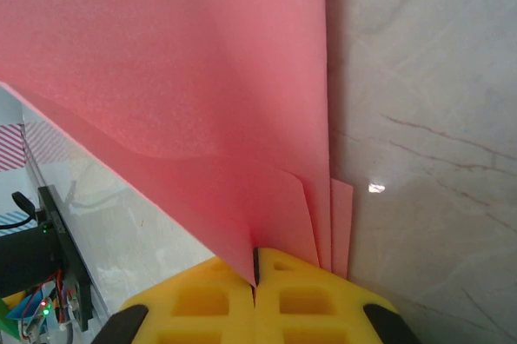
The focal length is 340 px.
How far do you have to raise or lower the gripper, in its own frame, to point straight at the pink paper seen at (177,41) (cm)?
5.8 cm up.
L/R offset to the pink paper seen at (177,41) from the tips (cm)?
1.8 cm left.
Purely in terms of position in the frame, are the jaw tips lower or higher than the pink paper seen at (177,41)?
Lower.
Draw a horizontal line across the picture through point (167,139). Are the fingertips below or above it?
Below.
